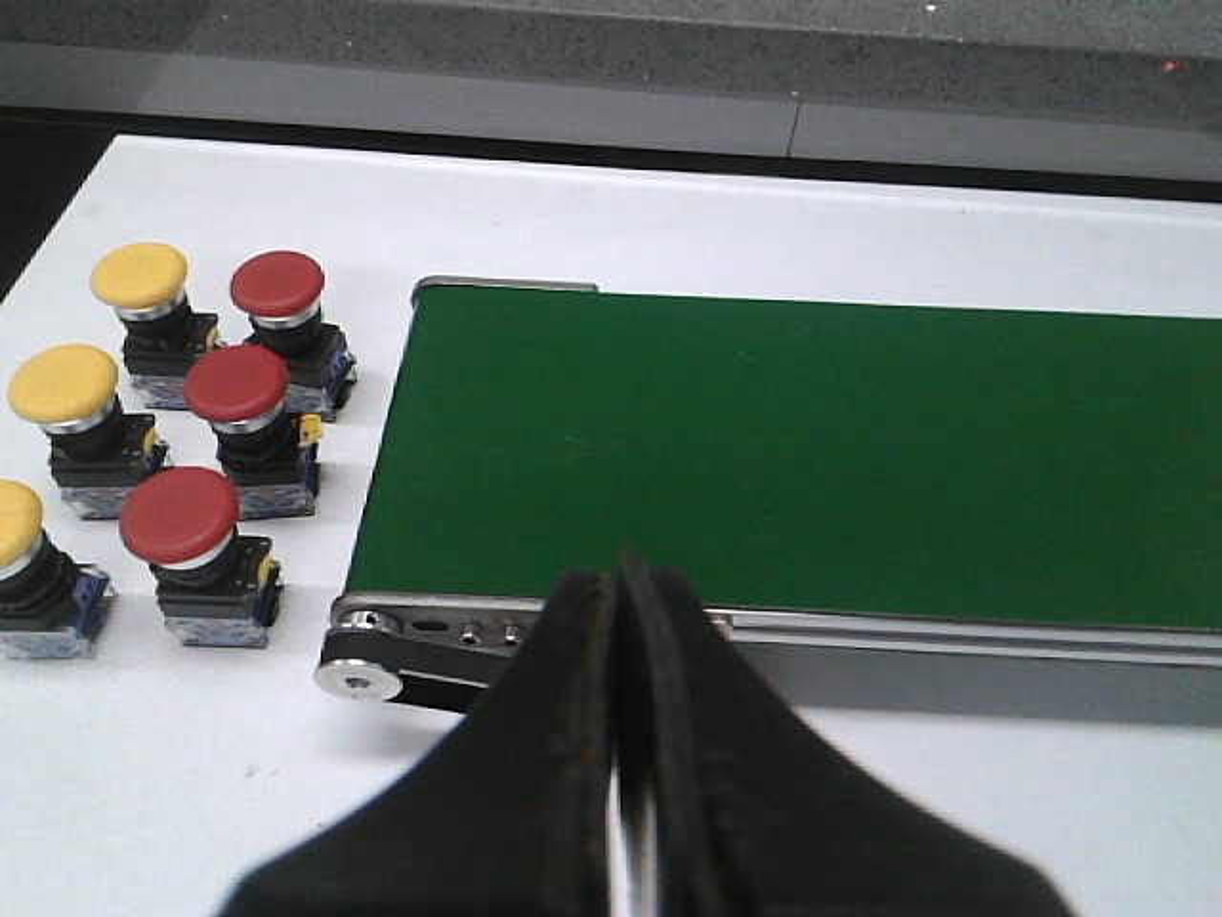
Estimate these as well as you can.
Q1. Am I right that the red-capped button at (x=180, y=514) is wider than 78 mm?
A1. no

